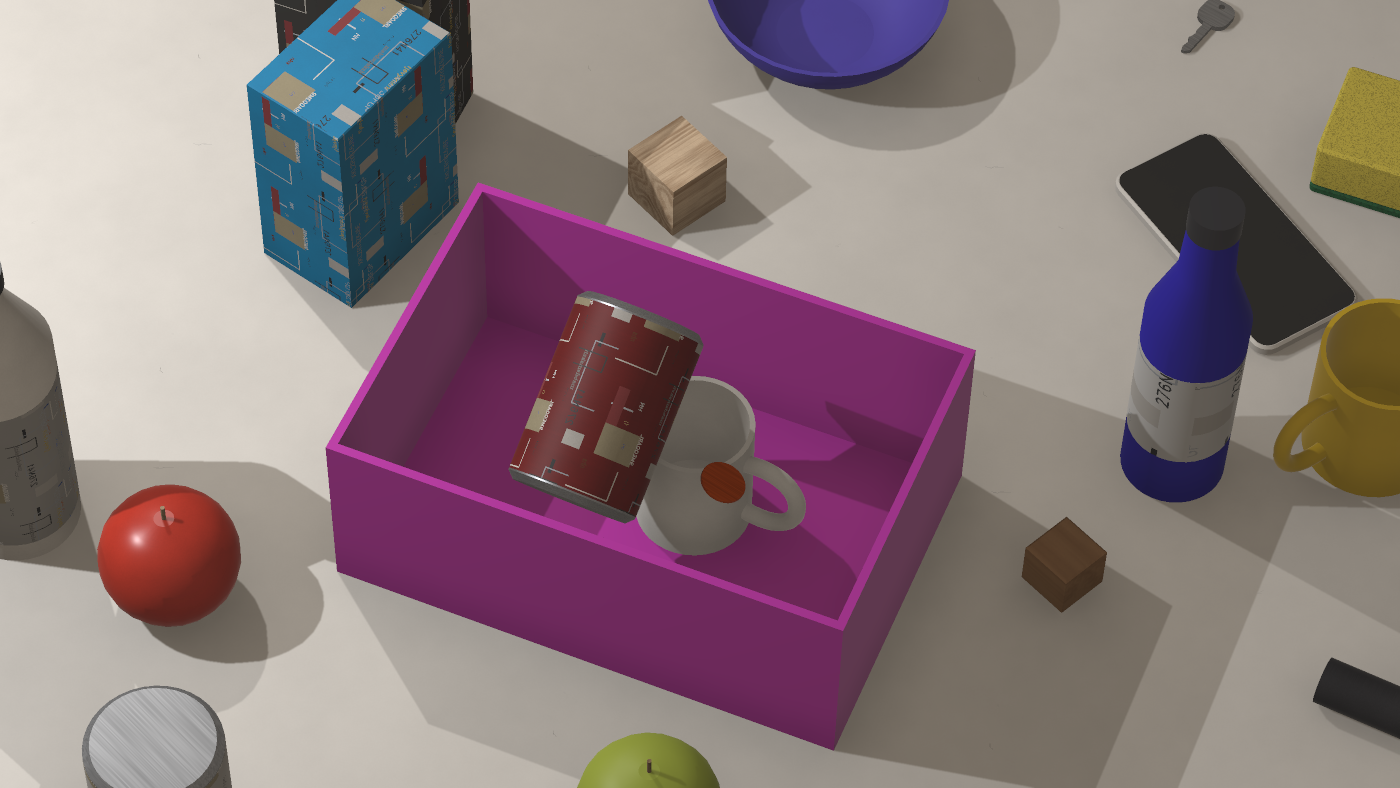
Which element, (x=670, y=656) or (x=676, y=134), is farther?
(x=676, y=134)

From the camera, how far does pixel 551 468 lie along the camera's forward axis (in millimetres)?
2332

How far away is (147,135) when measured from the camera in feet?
8.618

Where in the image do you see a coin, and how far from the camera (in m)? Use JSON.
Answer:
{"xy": [722, 482], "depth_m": 2.377}

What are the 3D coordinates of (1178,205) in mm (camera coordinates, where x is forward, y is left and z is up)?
(2597, -286, 113)

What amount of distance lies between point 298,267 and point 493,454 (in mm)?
176

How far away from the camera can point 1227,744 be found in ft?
7.823

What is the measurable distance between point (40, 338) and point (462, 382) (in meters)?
0.287

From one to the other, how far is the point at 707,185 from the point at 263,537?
346 mm

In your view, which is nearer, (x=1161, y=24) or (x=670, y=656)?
(x=670, y=656)

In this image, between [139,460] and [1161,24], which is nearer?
[139,460]

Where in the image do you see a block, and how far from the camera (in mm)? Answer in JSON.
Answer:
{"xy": [1064, 564], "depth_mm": 2414}

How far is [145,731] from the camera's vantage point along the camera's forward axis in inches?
88.57

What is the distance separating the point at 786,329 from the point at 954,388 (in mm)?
115

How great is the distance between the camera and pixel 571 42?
8.779ft

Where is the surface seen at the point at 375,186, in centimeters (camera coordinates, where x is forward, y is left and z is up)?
(249.5, 18.6, 11.9)

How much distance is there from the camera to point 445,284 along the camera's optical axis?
2442 millimetres

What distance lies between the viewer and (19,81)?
265.0cm

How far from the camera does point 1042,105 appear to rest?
2.652 m
